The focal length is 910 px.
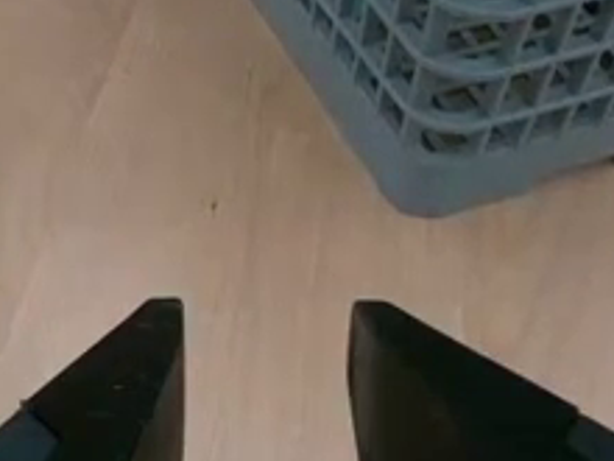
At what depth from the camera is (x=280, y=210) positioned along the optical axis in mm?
216

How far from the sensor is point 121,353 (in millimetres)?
88

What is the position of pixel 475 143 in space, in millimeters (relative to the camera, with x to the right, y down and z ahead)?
(35, -19, 203)

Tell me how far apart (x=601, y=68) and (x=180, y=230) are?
9.8cm

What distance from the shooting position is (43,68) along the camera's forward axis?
239 mm

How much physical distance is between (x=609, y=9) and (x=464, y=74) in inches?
1.21

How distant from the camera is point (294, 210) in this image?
21.7 cm

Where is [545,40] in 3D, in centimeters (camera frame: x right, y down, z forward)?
(4.6, -3.8, 18.6)

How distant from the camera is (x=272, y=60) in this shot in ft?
0.826

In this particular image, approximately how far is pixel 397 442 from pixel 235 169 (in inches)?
5.56

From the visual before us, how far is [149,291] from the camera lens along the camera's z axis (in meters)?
0.197

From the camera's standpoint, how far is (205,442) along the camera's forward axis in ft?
0.579

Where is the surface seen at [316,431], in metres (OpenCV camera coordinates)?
(0.001, 0.039, 0.181)

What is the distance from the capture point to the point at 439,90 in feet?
0.630

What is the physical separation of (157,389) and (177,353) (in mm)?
10

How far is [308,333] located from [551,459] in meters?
0.127

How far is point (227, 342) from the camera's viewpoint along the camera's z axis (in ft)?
0.629
